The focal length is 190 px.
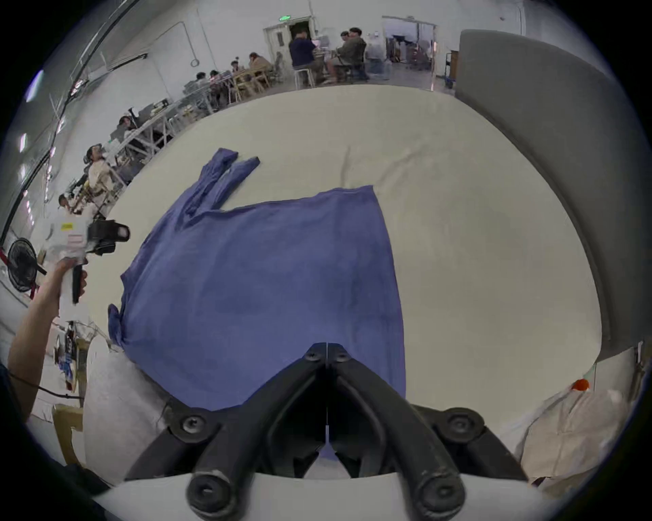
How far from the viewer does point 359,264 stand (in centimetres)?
25.4

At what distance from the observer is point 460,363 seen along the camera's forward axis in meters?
0.17

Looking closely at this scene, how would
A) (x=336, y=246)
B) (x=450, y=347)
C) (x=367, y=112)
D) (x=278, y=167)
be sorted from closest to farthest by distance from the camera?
(x=450, y=347), (x=336, y=246), (x=278, y=167), (x=367, y=112)

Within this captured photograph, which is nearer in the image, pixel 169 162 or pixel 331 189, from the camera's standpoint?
pixel 331 189

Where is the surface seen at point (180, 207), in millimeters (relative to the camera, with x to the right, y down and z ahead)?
(-370, -136, 387)

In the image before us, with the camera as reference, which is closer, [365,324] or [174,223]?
[365,324]

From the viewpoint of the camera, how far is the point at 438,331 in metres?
0.20

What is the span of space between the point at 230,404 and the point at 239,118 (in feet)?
3.47

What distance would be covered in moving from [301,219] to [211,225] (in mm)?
186

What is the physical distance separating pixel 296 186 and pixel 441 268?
28.7 cm

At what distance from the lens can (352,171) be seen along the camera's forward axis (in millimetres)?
352

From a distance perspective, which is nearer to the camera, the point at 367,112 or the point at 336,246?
the point at 336,246

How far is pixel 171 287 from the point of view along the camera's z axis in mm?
276

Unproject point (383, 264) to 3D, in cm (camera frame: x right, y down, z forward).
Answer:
(7.7, 0.5, 25.0)

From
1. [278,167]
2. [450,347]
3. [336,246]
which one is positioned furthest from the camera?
[278,167]

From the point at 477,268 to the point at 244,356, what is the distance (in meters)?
0.35

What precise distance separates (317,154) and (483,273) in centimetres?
40.3

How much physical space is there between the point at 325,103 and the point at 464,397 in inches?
37.91

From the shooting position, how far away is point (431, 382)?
17.3cm

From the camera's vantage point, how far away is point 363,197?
12.29 inches

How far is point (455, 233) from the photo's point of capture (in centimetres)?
25.8

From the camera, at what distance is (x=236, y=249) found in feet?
0.96

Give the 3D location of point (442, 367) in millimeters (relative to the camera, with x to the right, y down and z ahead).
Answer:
(138, 126, 179)
